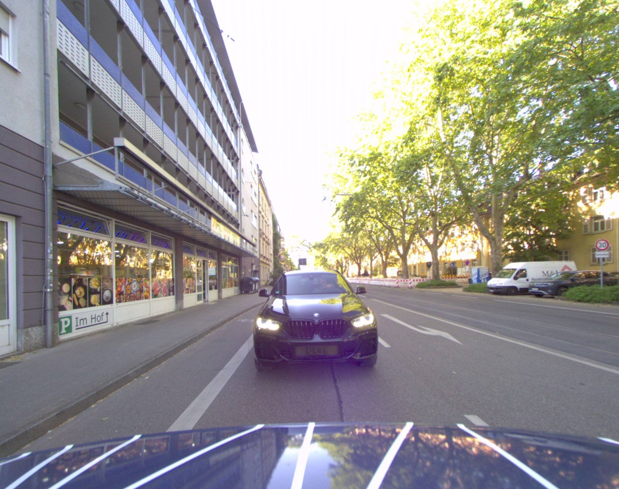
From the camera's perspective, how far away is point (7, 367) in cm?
477

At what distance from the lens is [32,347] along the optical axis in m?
5.25

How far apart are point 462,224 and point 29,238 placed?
44.3 meters

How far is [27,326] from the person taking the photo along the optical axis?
205 inches

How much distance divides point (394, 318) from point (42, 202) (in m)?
10.3

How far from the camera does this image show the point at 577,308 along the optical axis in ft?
42.4

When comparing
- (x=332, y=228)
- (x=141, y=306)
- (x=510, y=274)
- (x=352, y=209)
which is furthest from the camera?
(x=332, y=228)

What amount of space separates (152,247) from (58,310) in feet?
20.4

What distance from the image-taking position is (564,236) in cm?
2808

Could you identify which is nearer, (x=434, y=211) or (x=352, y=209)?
(x=434, y=211)

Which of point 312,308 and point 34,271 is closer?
point 312,308

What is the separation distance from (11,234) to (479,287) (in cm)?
2675

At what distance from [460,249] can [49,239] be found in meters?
53.8

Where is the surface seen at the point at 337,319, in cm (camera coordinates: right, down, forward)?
(42, 113, 422)

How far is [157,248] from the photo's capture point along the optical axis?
40.4 ft

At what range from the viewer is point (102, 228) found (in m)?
7.86

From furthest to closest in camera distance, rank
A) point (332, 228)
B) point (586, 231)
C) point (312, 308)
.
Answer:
point (332, 228)
point (586, 231)
point (312, 308)

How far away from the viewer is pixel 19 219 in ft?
17.4

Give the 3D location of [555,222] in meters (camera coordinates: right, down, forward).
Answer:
(23.15, -1.92, 27.41)

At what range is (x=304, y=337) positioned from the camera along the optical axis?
13.4 ft

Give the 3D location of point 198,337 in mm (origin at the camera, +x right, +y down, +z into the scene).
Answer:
(-2953, 2485, 7523)

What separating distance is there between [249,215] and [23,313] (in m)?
25.1
